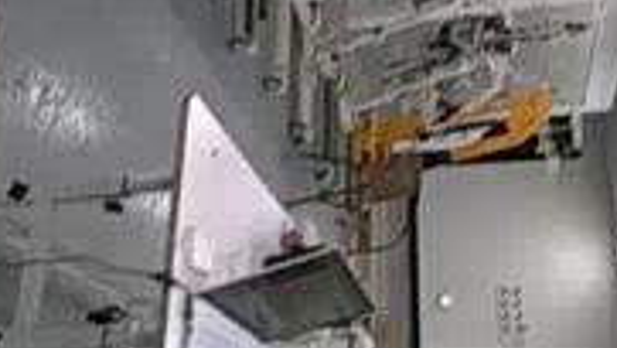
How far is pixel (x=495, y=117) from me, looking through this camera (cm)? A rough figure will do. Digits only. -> 652
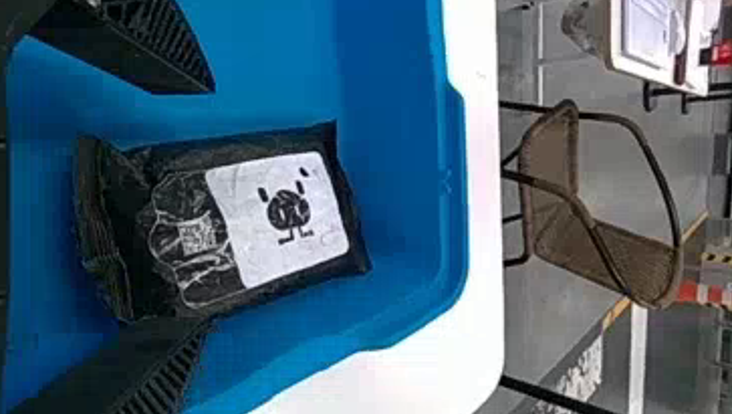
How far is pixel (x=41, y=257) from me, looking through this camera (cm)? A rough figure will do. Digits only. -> 17
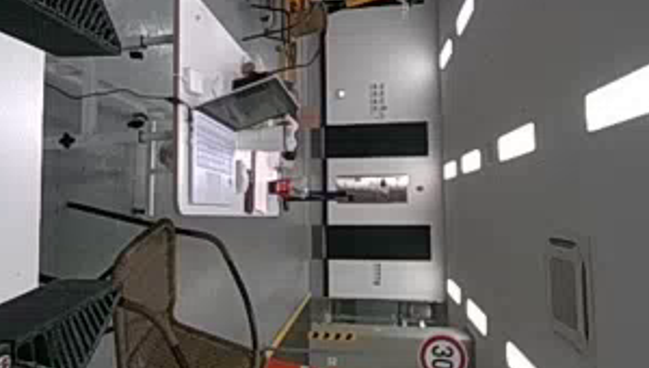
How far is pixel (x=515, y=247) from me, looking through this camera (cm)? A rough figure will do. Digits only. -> 492
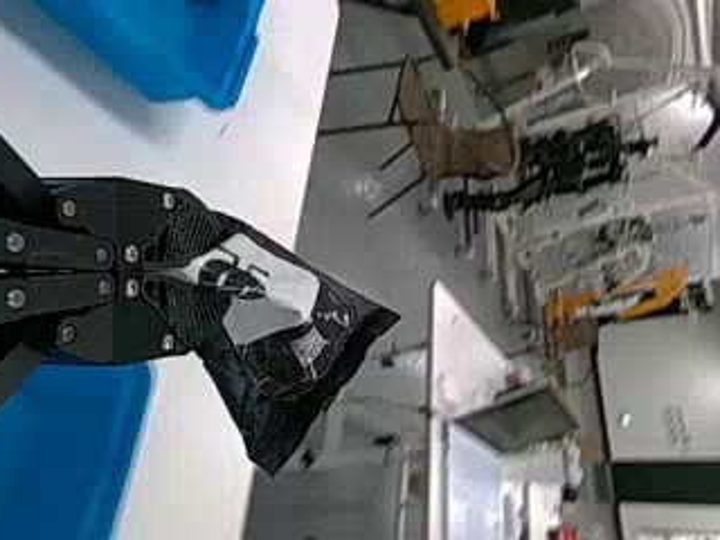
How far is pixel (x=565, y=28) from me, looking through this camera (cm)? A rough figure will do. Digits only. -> 459
